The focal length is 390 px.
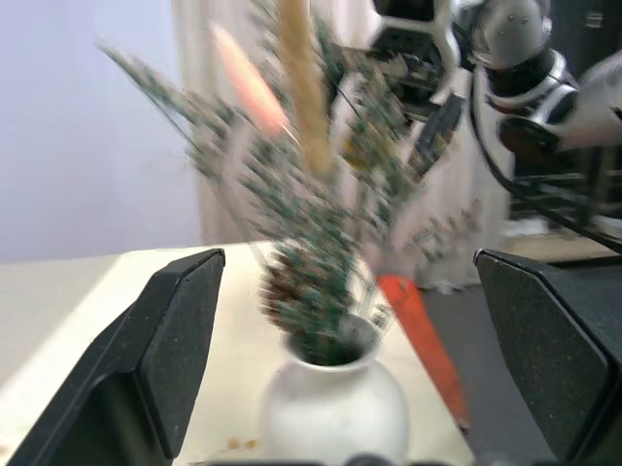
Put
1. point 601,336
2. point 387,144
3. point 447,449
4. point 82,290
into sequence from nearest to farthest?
point 601,336 < point 387,144 < point 447,449 < point 82,290

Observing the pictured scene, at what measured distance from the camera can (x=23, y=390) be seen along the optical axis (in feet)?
1.233

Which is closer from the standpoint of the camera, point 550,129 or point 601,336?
point 601,336

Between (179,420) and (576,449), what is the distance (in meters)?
0.071

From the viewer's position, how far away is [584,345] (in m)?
0.063

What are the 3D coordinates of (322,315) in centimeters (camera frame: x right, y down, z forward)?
(0.5, 3.8, 18.1)

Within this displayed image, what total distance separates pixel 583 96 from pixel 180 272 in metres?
0.337

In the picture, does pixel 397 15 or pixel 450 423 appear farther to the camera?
pixel 450 423

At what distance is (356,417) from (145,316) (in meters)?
0.149

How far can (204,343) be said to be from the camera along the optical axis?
3.39 inches

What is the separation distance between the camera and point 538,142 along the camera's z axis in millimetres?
327

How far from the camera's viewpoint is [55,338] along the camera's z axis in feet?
1.509

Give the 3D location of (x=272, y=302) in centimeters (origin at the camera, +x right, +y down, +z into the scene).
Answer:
(-1.9, 3.3, 18.9)

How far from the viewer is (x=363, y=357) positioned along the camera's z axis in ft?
0.643

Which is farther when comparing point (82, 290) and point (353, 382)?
point (82, 290)

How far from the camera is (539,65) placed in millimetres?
294

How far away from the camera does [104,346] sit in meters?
0.062

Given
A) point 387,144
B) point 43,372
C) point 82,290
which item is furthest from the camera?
point 82,290

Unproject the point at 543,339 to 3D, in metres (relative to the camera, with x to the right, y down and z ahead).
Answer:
(0.045, 0.020, 0.074)

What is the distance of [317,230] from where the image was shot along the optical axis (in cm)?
16.4

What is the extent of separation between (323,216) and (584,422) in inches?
4.48

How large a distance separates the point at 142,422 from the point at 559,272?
85mm

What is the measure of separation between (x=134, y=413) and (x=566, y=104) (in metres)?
0.358
